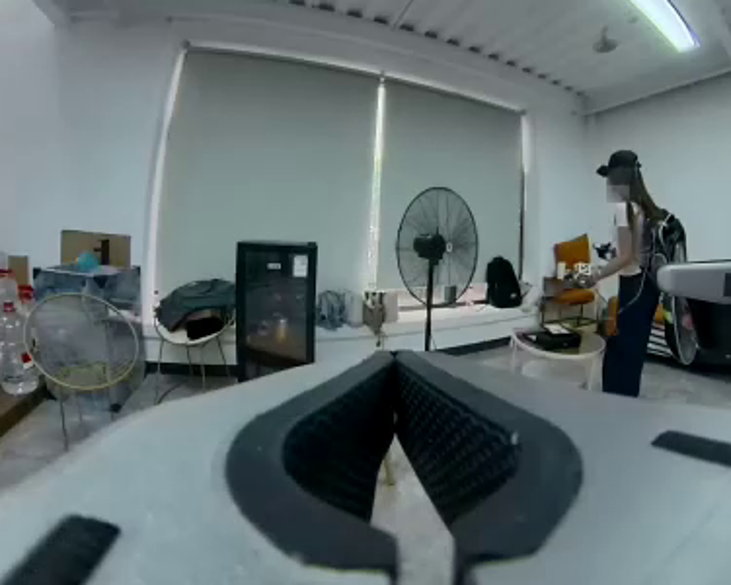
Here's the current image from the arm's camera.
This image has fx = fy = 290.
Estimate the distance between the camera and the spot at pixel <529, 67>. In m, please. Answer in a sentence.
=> The picture puts the spot at pixel <529, 67> at a depth of 2.18 m.
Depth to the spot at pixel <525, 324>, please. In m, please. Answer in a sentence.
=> The camera is separated from the spot at pixel <525, 324> by 2.92 m.
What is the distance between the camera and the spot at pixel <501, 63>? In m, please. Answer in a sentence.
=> The range from the camera to the spot at pixel <501, 63> is 2.19 m.
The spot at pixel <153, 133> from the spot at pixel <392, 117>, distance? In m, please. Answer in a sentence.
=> Taking depth into account, the spot at pixel <153, 133> and the spot at pixel <392, 117> are 2.03 m apart.
